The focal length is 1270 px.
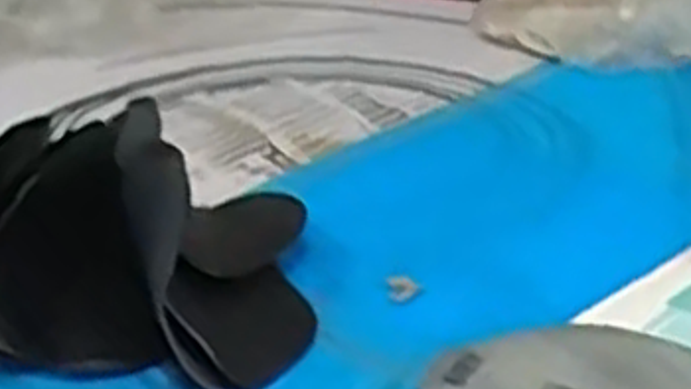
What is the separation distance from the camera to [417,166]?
0.885 m

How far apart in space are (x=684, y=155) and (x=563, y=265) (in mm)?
207

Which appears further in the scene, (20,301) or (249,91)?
(249,91)

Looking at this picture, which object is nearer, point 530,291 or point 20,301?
point 20,301

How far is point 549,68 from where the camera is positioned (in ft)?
3.542

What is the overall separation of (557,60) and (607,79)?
0.053m

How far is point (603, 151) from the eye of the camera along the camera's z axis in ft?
3.022

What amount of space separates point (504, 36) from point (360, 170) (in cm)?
33.2

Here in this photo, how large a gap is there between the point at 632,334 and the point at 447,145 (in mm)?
300

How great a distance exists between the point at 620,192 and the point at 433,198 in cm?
12.8

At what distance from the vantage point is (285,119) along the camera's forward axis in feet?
3.152

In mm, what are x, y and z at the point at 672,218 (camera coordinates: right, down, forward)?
(207, 15, 826)

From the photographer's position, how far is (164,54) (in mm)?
1106

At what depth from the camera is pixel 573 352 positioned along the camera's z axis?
633 millimetres

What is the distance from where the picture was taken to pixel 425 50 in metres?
1.138

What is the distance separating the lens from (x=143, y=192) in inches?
25.11

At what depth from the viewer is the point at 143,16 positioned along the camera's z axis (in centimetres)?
116.3

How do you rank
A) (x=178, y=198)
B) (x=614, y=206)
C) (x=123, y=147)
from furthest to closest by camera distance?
(x=614, y=206)
(x=123, y=147)
(x=178, y=198)

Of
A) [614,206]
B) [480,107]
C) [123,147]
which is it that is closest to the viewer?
[123,147]

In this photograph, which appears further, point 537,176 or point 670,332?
point 537,176

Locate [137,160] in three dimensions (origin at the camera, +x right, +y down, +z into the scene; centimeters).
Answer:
(-10.8, -1.7, 65.4)

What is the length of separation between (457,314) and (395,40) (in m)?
0.525

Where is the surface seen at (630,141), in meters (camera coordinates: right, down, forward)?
(0.206, -0.039, 0.935)
